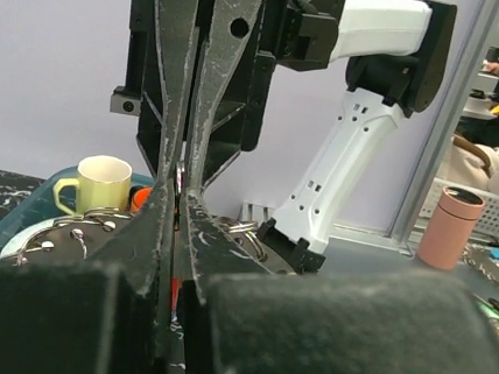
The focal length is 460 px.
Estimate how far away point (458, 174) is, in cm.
88.7
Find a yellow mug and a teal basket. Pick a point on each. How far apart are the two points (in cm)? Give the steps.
Yellow mug: at (103, 181), depth ~ 70.1 cm
Teal basket: at (37, 207), depth ~ 65.3 cm
Gap in the image plane ~ 9.2 cm
Depth gap = 70.1 - 65.3 = 4.8 cm
Total distance = sqrt(gap in the image plane**2 + depth gap**2) = sqrt(9.2**2 + 4.8**2) = 10.4 cm
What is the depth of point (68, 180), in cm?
67.6
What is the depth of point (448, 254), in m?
0.782
